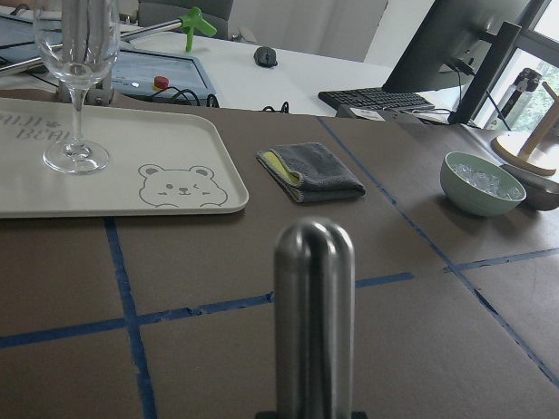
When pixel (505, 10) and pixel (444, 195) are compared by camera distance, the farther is pixel (505, 10).
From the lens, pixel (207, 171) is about fifty-four centimetres away.
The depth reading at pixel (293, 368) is ten centimetres.
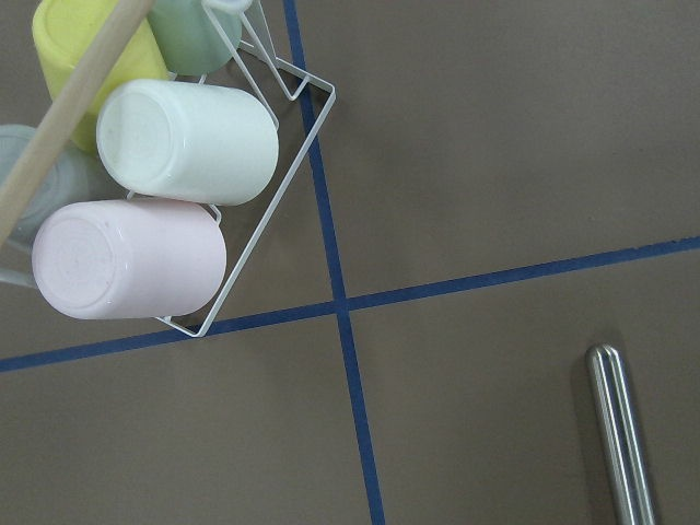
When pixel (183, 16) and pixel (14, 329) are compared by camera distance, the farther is pixel (14, 329).
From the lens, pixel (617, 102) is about forty-one centimetres away.
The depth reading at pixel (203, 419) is thirty-nine centimetres.
